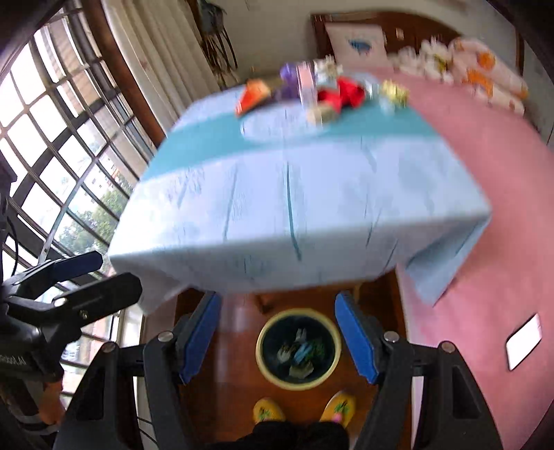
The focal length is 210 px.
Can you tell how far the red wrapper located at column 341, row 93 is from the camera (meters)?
About 0.36 meters

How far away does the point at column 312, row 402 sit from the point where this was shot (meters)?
About 0.60 meters

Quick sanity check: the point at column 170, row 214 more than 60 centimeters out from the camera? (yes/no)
No

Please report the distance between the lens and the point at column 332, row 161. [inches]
About 11 inches

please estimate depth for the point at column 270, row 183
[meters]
About 0.29 meters

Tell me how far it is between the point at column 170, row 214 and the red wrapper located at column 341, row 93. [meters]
About 0.41 meters

